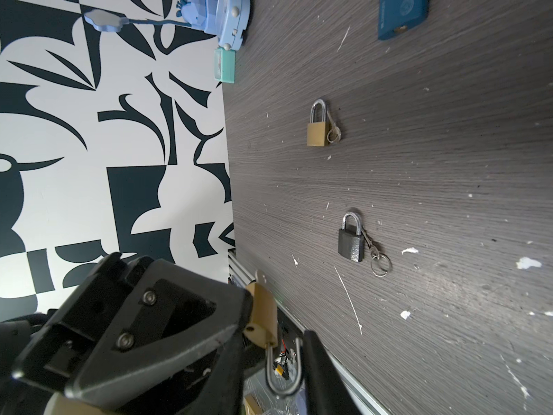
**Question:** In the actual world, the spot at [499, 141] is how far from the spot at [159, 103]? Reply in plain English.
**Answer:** I'd say 675 mm.

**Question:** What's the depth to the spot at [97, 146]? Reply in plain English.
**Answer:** Somewhere near 555 mm.

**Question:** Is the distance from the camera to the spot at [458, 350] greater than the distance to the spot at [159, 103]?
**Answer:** No

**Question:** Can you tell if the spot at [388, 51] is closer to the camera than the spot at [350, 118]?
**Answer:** Yes

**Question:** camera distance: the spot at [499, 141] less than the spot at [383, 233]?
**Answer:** Yes

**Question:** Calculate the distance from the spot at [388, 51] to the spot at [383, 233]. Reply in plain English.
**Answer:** Close to 158 mm.

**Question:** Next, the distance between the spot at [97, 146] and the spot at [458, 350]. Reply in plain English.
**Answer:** ~727 mm

